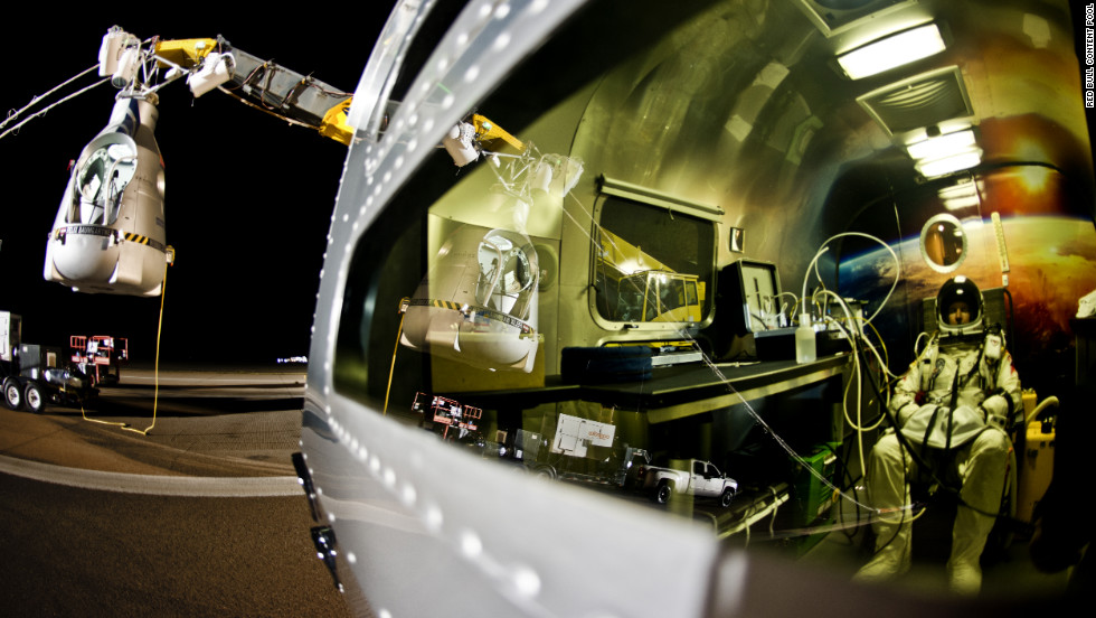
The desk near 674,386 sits 246 cm from the camera.
